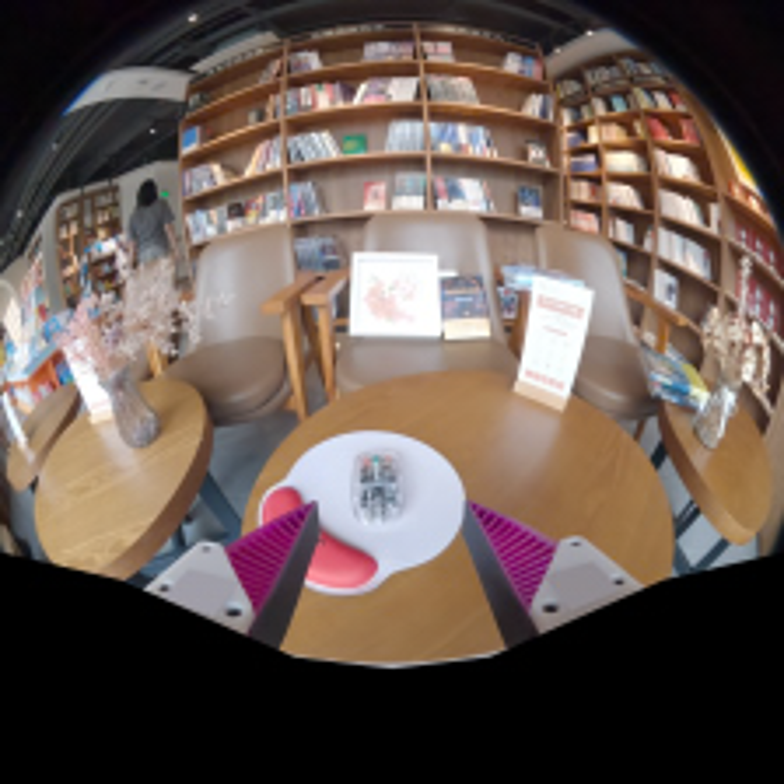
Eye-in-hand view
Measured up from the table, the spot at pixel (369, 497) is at 2cm.
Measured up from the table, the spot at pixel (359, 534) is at 0cm.
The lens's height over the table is 32cm.
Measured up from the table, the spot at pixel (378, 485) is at 2cm.
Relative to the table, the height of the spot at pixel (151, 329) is 21cm.
